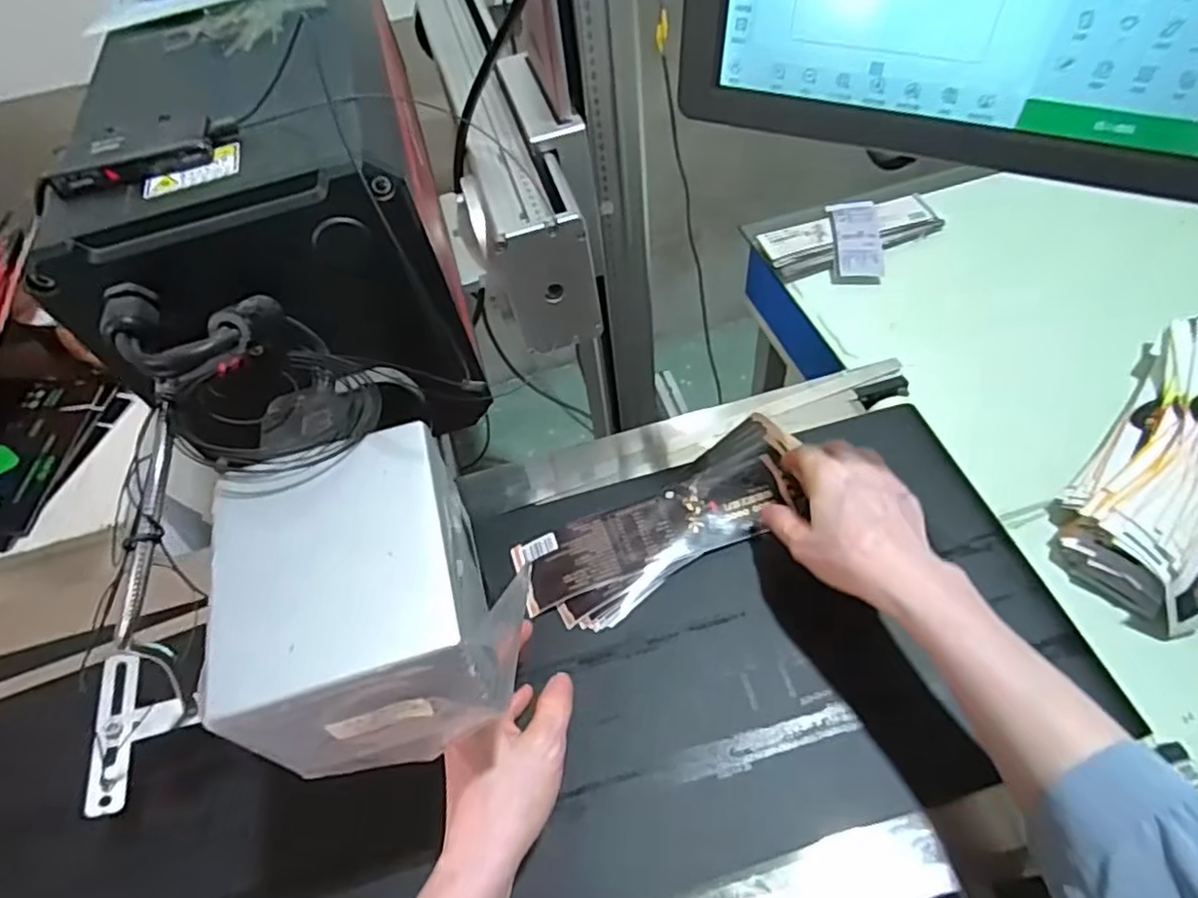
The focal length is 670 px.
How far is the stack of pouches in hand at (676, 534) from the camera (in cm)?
55.4
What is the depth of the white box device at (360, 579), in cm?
30.6
